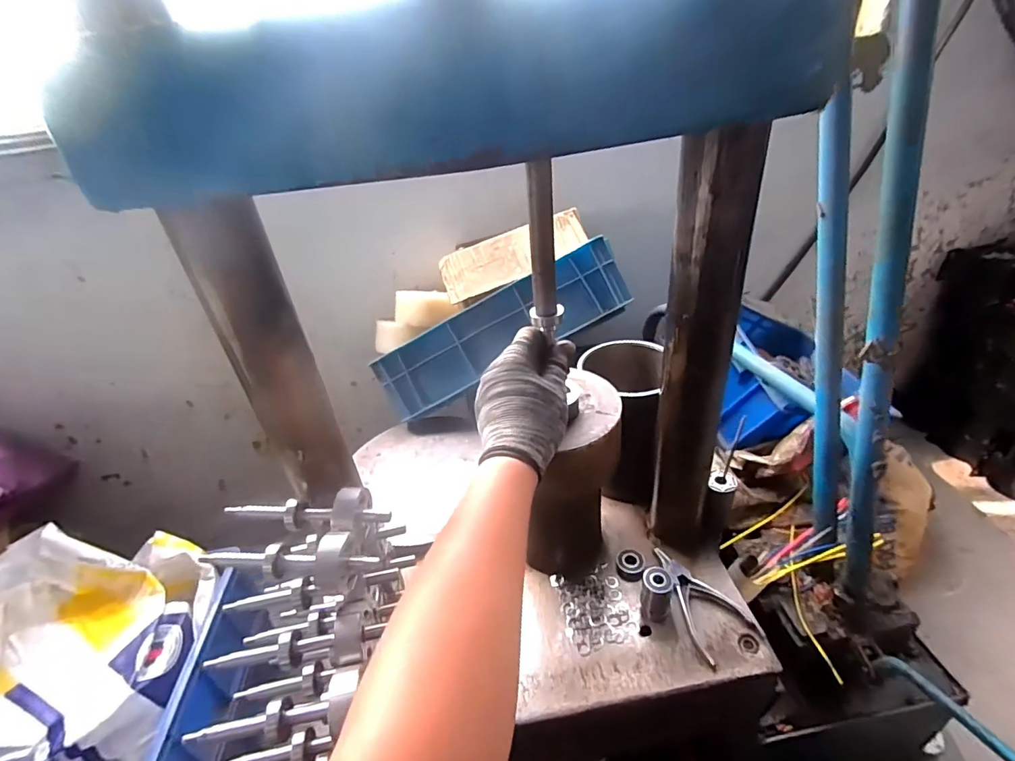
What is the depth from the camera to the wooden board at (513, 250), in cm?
80.8
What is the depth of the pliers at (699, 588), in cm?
54.4
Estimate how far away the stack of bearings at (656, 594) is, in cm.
53.3
